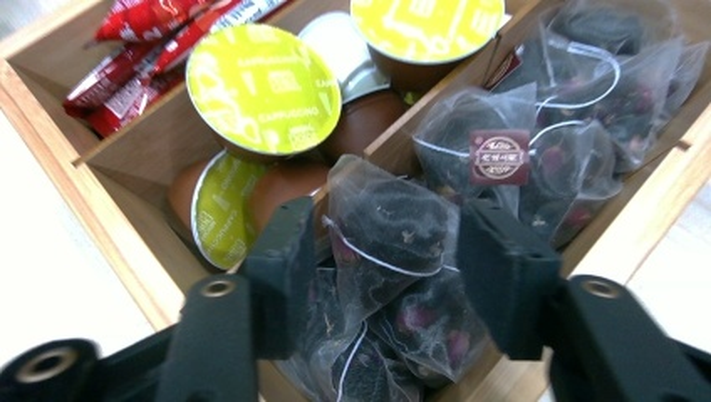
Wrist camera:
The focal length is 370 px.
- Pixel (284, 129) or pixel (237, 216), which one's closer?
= pixel (284, 129)
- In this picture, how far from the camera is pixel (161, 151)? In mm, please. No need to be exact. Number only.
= 146
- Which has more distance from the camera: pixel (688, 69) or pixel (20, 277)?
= pixel (20, 277)
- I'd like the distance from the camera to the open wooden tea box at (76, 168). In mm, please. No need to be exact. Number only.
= 123
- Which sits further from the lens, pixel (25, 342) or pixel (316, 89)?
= pixel (25, 342)
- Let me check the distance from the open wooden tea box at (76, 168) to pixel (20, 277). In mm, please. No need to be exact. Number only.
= 116
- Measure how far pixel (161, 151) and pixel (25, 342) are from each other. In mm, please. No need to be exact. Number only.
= 126
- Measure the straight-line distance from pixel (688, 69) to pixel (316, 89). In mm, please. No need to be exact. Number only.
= 143
